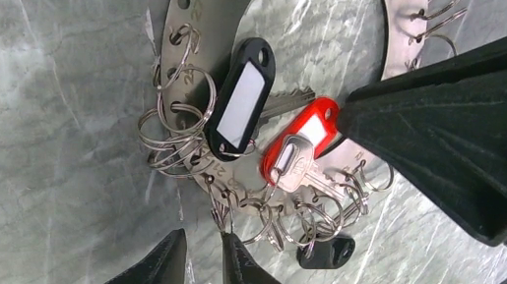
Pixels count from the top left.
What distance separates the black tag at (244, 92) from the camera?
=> Approx. 14.1 centimetres
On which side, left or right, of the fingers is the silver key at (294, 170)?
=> Right
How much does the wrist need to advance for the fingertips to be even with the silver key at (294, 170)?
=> Approx. 3.8 centimetres
